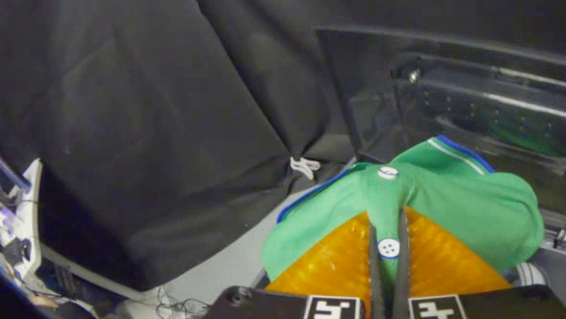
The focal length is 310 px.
* **depth of the spot at pixel (317, 148):** 1294 millimetres.
* **straight-line distance the spot at pixel (522, 28) to the spot at pixel (375, 212):** 482 millimetres.
* **the spot at pixel (237, 127) distance to camera:** 1175 millimetres.
* **the spot at pixel (522, 28) z distance from camera:** 345 millimetres.
* **the spot at pixel (375, 212) distance from lens:** 132 millimetres.
* **the spot at pixel (145, 39) to the spot at pixel (237, 127) dist:** 504 millimetres.
